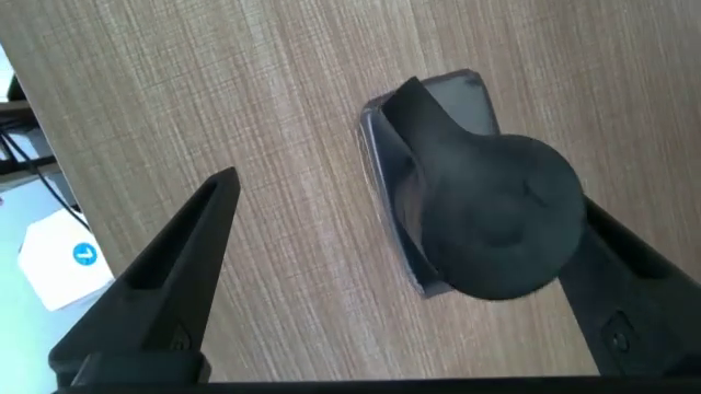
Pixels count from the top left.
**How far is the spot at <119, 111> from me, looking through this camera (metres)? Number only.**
0.164

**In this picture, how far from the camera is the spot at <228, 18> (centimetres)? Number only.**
16.1

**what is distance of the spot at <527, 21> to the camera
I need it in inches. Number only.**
6.6

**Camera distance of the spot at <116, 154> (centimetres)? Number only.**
16.8

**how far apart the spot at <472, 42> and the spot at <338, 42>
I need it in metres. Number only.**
0.063

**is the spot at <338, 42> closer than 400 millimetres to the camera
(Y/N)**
Y

